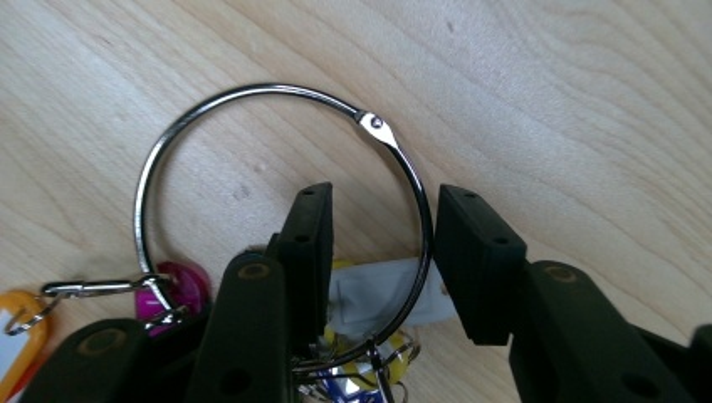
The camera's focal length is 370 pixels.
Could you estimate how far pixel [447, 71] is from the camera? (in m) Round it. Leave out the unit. 0.11
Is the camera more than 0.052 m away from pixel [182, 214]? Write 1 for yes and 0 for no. 1
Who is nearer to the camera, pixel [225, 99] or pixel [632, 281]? pixel [225, 99]
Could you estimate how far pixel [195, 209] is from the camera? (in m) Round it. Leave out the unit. 0.11
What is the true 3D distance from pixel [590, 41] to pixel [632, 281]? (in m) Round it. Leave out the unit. 0.08
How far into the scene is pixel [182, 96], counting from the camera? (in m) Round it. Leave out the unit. 0.11
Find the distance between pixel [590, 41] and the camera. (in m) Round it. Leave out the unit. 0.11
